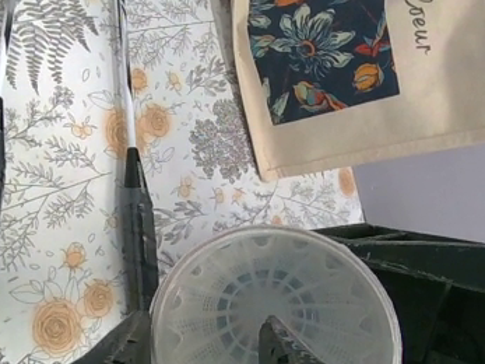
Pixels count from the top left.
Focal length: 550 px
How should I move, left or right, to get my gripper in line with the bag near (x=378, y=45)?
=> right
how far till the fingertips are even with the bag near (x=378, y=45)
Answer in cm. Digits only.
=> 38.8
